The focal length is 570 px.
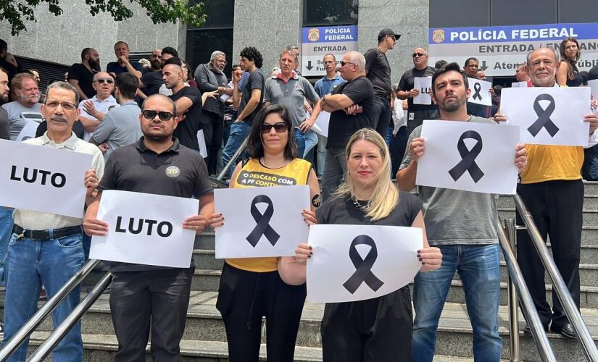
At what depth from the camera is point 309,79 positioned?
16.9 meters

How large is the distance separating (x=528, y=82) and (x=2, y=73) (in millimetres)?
4959

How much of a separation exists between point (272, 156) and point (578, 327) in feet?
6.56

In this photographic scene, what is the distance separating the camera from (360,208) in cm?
308

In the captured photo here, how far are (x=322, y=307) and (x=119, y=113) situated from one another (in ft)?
8.42

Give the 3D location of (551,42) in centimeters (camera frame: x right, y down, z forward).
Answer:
(694, -381, 1563)

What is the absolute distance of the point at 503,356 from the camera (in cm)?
420

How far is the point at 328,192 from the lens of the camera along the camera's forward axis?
548 cm

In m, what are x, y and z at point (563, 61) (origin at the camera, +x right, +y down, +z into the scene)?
(2.53, -1.15, 5.45)

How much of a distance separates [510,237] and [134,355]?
2667 millimetres

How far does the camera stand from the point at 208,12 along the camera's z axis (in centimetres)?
1650

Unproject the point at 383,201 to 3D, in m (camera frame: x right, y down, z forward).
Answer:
(0.45, 0.11, 3.04)

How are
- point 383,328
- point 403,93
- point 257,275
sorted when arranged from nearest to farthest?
point 383,328 < point 257,275 < point 403,93

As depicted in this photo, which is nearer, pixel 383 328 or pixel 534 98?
pixel 383 328

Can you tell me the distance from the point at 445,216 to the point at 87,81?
6822mm

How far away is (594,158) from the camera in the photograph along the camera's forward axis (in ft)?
23.0

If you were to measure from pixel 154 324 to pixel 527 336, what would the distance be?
106 inches

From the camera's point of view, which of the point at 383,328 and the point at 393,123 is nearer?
the point at 383,328

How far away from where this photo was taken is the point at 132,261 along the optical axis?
3.36m

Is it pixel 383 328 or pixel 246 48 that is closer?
pixel 383 328

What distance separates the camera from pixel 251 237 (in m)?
3.38

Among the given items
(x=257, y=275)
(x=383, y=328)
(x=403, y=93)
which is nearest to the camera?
(x=383, y=328)

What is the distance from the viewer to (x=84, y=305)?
359 centimetres
